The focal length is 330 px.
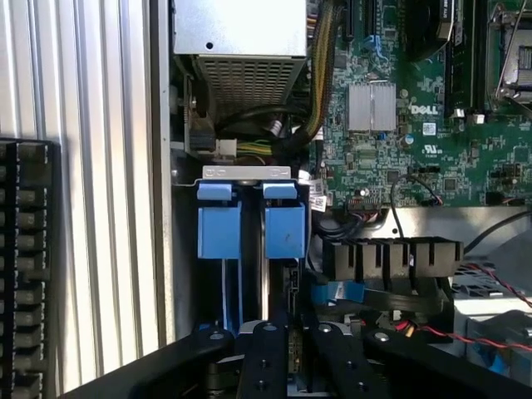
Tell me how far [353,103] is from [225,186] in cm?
18.4

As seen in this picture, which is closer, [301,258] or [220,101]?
[301,258]

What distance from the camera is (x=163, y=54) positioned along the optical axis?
14.6 centimetres

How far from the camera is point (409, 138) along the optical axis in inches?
11.97

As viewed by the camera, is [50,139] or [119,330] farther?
[119,330]

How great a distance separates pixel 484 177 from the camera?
0.320 m

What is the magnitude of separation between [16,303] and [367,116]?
0.356 metres

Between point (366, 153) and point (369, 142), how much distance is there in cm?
1.1

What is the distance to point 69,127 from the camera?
1.026 ft

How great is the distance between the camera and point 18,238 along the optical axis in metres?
0.280

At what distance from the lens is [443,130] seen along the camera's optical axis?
31.4 cm

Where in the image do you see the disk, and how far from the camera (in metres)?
[284,233], 0.169 metres

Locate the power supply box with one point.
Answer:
[241,34]

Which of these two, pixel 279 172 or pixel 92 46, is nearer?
pixel 279 172

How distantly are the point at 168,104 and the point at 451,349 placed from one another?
0.256 meters

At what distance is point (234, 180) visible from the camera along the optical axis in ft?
0.547

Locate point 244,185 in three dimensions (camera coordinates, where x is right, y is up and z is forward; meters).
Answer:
(-0.011, 0.010, 0.174)

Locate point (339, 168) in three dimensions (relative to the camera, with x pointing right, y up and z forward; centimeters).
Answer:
(7.0, 3.3, 30.9)

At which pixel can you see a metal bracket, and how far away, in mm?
(247, 172), 166 mm

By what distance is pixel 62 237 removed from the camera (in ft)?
1.037
